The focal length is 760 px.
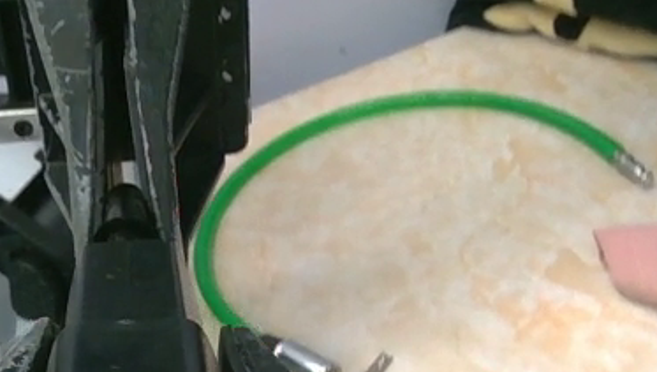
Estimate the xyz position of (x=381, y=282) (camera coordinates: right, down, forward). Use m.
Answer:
(0.033, 0.065, 0.522)

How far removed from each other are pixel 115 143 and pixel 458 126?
48.8cm

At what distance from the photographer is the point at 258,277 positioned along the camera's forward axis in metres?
0.55

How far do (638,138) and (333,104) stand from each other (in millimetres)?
248

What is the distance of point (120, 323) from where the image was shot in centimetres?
10.2

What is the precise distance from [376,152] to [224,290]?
0.17 metres

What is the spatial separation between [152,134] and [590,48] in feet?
1.86

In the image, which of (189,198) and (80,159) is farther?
(189,198)

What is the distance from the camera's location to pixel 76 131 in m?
0.16

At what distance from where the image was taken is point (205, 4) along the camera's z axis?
191 millimetres

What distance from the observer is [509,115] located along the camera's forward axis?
63.2 cm

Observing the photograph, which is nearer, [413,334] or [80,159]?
[80,159]

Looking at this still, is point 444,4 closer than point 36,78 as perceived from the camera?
No

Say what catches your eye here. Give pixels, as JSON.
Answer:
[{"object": "green cable", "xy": [339, 119]}]

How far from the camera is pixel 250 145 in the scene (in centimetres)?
69.1

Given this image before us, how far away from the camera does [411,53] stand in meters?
0.75

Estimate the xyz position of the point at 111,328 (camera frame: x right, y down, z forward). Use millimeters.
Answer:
(-30, 20, 100)

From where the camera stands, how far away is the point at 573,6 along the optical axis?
2.087 ft
